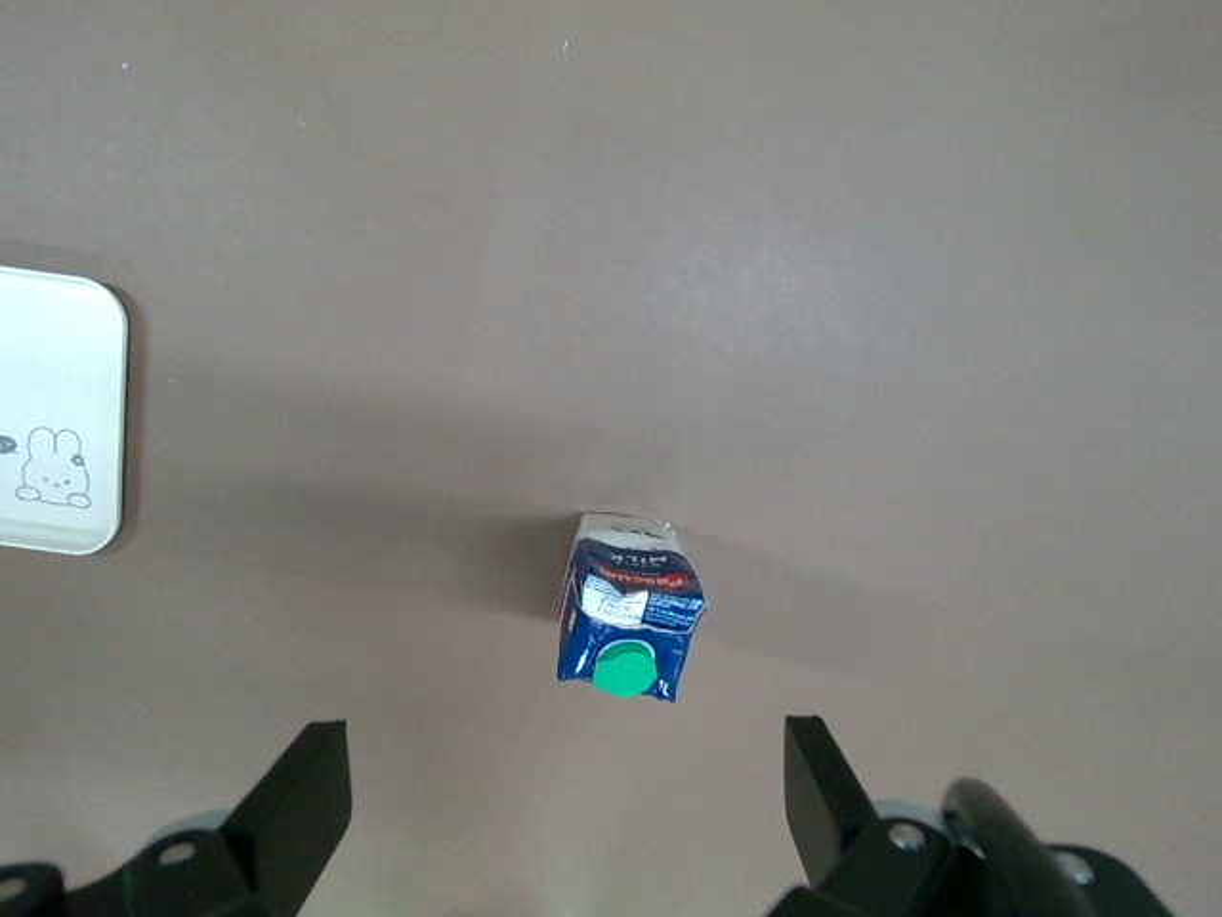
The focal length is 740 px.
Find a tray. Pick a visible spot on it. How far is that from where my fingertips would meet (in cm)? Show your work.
Where the fingertips would meet: pixel (566, 730), depth ≈ 16.4 cm
Tray: pixel (60, 411), depth ≈ 58.0 cm
Forward = object depth - fingertip depth = 58.0 - 16.4 = 41.6 cm
Right of the fingertips ≈ -42.9 cm
Down from the fingertips ≈ -9.9 cm
Total distance = √(forward² + right² + down²) = √(41.6² + (-42.9)² + (-9.9)²) = 60.6 cm
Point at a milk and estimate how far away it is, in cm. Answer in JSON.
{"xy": [627, 619], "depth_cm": 39.3}
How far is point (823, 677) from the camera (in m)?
0.612
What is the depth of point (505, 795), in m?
0.633
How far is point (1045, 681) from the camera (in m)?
0.609
